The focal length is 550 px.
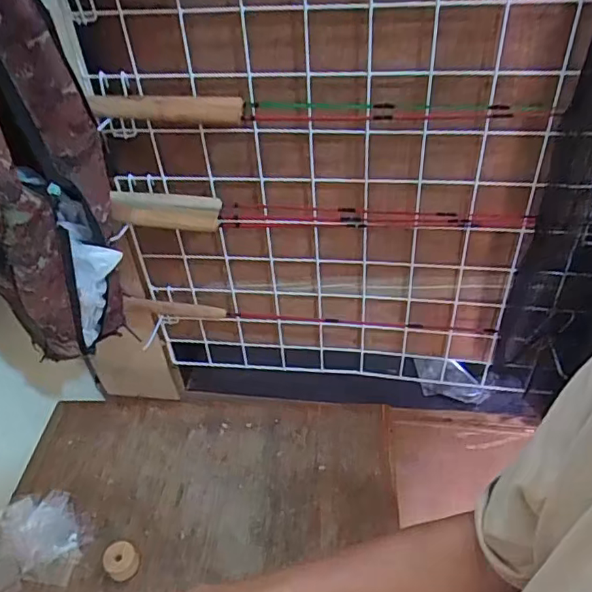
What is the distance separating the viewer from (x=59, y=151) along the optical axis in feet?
1.612

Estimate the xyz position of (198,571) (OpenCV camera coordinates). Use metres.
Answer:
(-0.113, 0.317, 0.630)

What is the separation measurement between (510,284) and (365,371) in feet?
0.836

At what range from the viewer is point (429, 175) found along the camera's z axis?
0.592m

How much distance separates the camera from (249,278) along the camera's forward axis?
72.6 cm

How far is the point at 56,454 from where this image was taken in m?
0.746

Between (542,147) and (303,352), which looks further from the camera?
(303,352)

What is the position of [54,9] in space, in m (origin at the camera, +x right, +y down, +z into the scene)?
(-0.223, -0.265, 0.505)

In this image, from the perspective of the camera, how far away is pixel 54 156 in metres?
0.494

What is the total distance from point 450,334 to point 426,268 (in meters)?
0.116

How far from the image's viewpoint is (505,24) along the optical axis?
20.03 inches

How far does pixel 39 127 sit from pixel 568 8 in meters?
0.472

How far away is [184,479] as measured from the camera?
708 mm

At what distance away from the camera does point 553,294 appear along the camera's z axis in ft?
2.184

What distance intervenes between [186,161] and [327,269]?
21.9 cm

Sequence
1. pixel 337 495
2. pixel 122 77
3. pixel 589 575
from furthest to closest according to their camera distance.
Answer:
pixel 337 495, pixel 122 77, pixel 589 575

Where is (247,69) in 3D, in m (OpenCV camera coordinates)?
(-0.047, -0.219, 0.530)

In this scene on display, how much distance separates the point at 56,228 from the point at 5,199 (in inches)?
2.94

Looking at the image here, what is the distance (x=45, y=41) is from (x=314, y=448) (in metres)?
0.556

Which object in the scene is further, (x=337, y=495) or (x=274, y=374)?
(x=274, y=374)

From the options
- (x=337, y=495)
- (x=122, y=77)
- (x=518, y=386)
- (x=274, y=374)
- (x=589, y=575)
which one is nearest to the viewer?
(x=589, y=575)

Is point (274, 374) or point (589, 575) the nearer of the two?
point (589, 575)

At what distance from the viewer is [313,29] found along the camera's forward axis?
1.748 feet
